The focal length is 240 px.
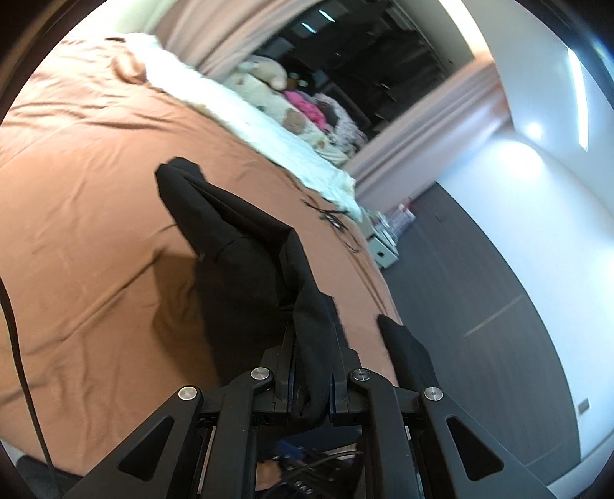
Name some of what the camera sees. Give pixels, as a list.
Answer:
- brown-sheeted bed (85,200)

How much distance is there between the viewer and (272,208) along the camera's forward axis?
0.700 meters

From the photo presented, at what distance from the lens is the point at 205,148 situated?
608 millimetres

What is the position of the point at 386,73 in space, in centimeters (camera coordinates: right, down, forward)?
(66.1, -165.2, 141.8)

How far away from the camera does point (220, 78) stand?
41.54 inches

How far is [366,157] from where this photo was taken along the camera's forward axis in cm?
161.3

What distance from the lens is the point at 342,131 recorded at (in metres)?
1.654

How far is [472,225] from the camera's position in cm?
154.9

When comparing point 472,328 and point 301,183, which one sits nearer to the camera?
point 301,183

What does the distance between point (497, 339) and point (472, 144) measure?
1678 mm

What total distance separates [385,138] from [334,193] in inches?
29.48

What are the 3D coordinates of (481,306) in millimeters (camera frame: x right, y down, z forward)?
(1202, 272, 1307)

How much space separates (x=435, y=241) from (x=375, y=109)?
132.1 centimetres

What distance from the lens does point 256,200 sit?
651 millimetres

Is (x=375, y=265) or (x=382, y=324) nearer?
(x=382, y=324)

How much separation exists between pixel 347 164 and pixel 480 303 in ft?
4.711

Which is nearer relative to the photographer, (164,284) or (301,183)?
(164,284)

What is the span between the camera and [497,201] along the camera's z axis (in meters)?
1.408
